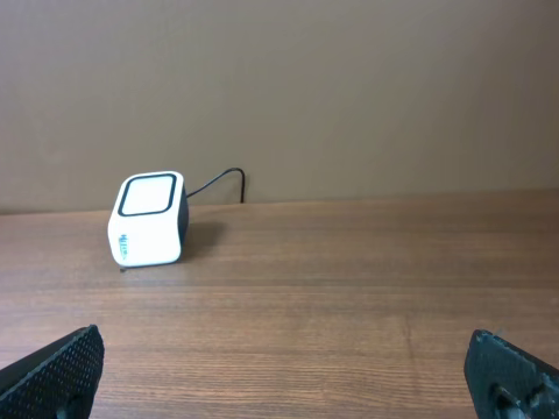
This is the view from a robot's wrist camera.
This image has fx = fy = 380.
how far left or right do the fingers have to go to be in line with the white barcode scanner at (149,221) 0.171m left or so.
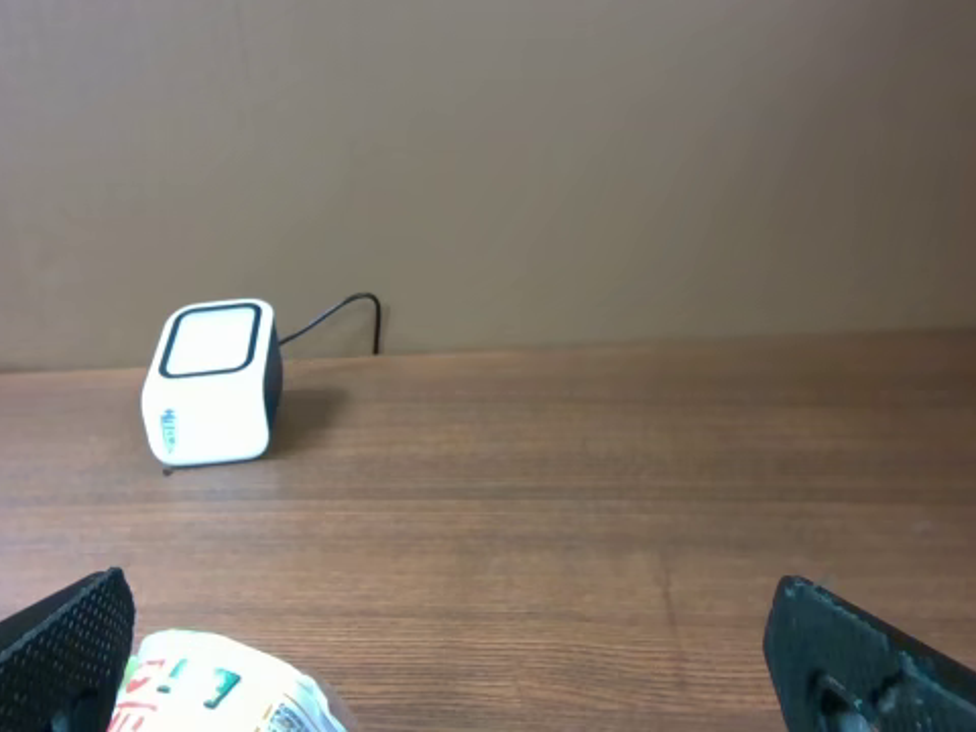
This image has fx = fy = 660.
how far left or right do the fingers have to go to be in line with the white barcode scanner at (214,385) 0.171m left or so.
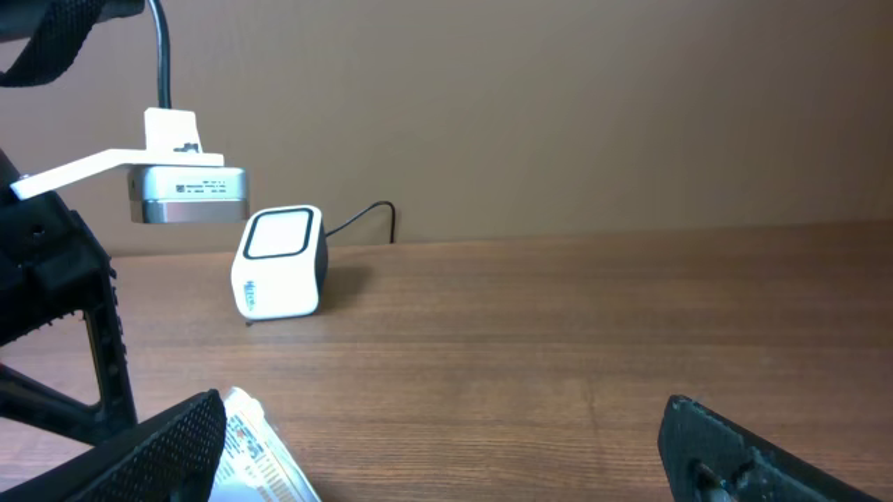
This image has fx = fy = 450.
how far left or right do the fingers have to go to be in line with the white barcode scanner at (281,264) 0.171m left or so.
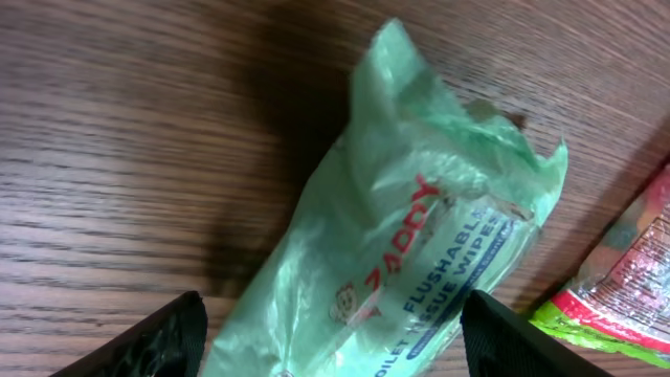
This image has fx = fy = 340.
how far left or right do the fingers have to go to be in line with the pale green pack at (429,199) 0.023m right or so.
